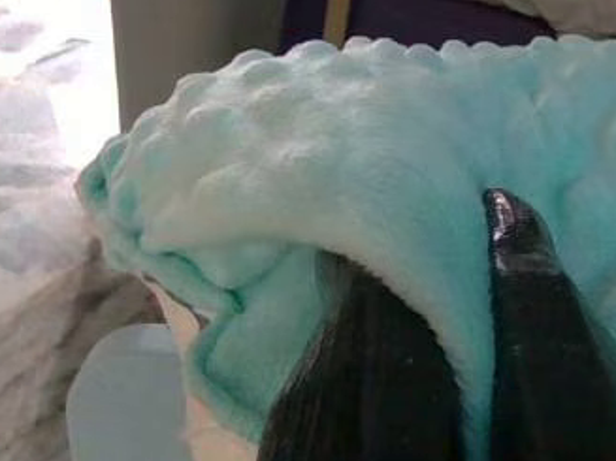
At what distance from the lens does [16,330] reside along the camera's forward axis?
4.236 ft

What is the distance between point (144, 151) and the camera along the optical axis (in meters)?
0.133

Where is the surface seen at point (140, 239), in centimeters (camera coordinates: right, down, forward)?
(-2.6, 0.1, 12.6)

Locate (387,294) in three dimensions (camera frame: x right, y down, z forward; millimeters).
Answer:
(8, 6, 72)

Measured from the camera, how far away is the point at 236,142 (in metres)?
0.116

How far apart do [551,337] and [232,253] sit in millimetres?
55

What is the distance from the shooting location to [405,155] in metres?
0.088

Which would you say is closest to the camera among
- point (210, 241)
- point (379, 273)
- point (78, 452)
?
point (379, 273)

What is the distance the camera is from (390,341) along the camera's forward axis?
0.067m

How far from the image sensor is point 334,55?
5.57 inches

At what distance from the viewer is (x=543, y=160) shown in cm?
11.9

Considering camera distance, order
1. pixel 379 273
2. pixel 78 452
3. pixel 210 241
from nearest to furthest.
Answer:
pixel 379 273
pixel 210 241
pixel 78 452

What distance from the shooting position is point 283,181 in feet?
0.302

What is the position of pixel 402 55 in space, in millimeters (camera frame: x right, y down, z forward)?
(18, -34, 144)

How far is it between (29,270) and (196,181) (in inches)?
54.12

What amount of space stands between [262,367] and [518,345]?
0.177 feet

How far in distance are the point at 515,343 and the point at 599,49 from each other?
0.362ft

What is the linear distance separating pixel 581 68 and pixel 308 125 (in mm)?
71

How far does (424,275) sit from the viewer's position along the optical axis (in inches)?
2.77

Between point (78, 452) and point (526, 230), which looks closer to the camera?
point (526, 230)

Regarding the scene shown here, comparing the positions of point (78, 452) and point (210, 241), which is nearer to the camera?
point (210, 241)

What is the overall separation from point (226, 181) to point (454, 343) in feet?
0.158
